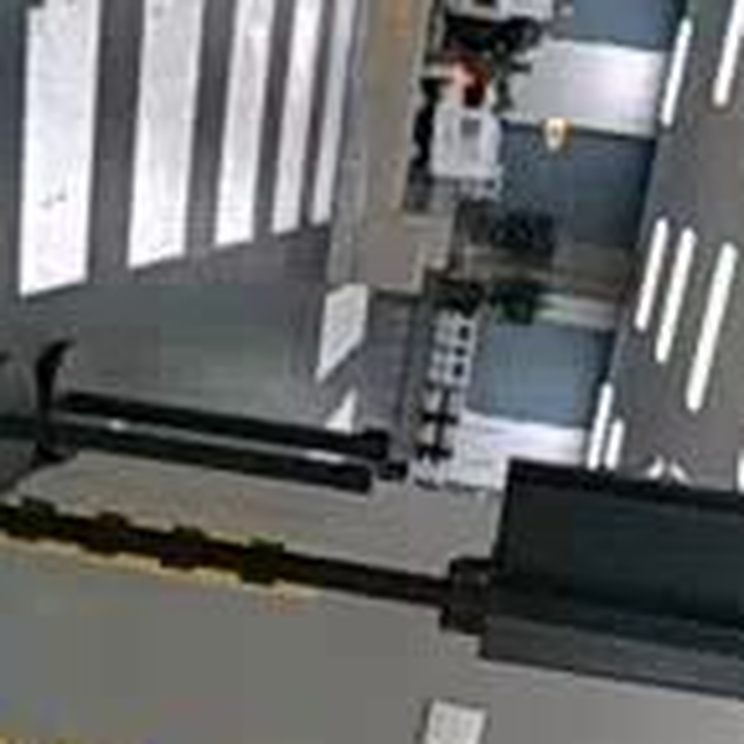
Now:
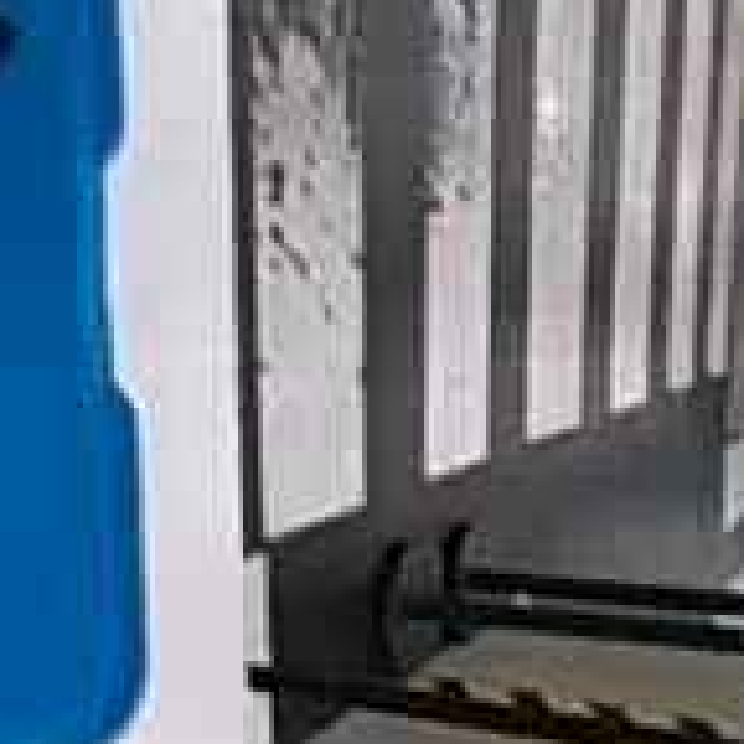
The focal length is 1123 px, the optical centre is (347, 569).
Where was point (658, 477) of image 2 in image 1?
[258, 317]
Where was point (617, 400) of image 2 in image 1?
[222, 235]
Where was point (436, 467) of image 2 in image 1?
[31, 283]
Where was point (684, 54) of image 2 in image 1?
out of view
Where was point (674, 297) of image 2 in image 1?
[284, 136]
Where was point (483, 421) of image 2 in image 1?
[82, 240]
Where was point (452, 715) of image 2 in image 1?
[37, 530]
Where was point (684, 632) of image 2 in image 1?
[270, 464]
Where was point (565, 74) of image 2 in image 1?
out of view
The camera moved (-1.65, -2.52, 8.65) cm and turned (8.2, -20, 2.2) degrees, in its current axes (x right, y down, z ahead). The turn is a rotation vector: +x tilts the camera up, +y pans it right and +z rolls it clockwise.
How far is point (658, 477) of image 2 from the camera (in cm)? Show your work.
In image 1: (258, 317)
Lens distortion: small
With the camera's turn undone = (258, 317) rotated by (-8.2, 20, -2.2) degrees = (649, 474)
Parallax in x = 649 − 658 = -9 px, too small to triangulate
Depth ≈ 489.4 cm
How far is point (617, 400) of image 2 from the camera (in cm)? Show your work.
In image 1: (222, 235)
Lens distortion: small
With the camera's turn undone = (222, 235) rotated by (-8.2, 20, -2.2) degrees = (608, 398)
Parallax in x = 608 − 617 = -9 px, too small to triangulate
Depth ≈ 417.6 cm
